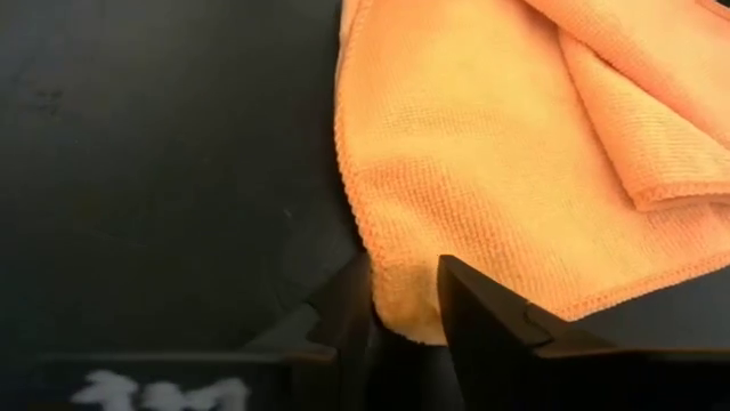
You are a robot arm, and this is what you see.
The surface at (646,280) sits 112 mm from the camera.
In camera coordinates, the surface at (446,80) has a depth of 120 mm.
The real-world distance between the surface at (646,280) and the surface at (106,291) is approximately 150 mm.
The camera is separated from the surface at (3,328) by 80 mm.
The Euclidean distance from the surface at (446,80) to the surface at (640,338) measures 103 mm.
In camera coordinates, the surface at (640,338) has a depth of 115 mm.
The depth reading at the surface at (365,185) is 102 mm.
